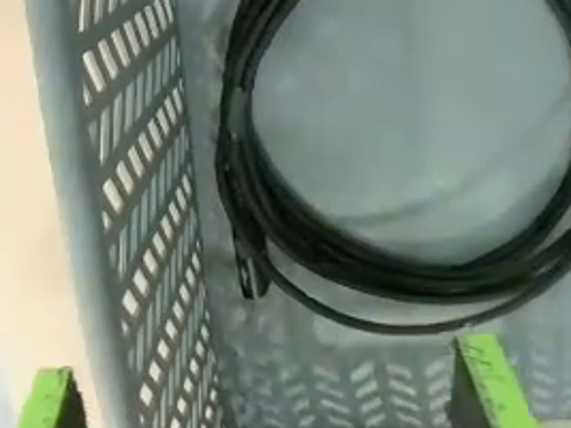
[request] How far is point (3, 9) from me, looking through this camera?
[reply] About 29 cm.
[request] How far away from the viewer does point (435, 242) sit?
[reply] About 32 cm.
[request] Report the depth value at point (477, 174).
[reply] About 31 cm.
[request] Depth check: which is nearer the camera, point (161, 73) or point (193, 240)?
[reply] Point (161, 73).
